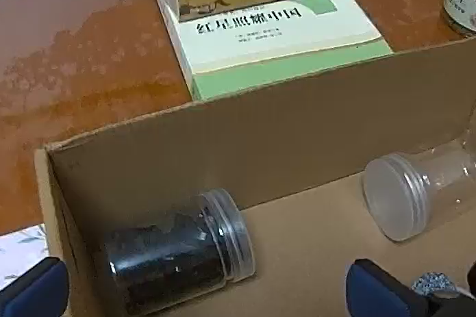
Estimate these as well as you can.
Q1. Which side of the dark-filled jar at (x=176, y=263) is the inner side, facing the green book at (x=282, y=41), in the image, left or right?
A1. right

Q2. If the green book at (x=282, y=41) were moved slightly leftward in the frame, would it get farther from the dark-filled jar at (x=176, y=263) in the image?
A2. no

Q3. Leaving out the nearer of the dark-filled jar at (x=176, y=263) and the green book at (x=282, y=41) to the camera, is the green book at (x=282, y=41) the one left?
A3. yes

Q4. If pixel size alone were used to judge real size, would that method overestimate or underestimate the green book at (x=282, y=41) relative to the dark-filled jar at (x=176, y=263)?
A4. underestimate

